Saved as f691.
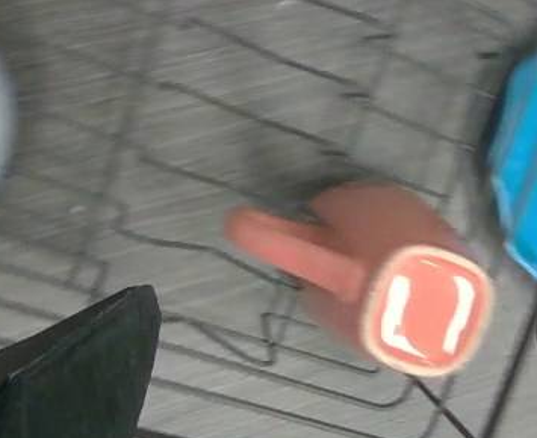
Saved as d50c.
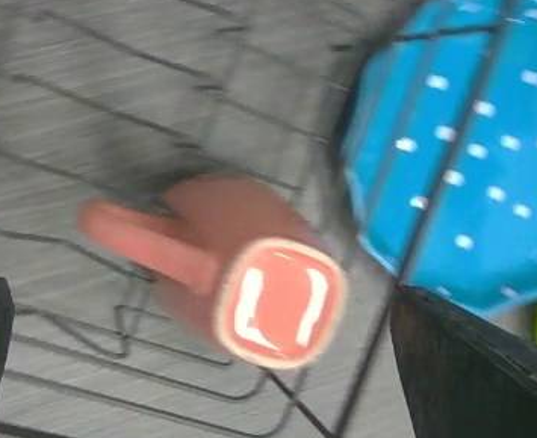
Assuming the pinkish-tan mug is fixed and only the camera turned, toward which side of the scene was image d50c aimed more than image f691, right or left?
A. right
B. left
A
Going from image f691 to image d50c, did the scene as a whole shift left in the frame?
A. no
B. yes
B
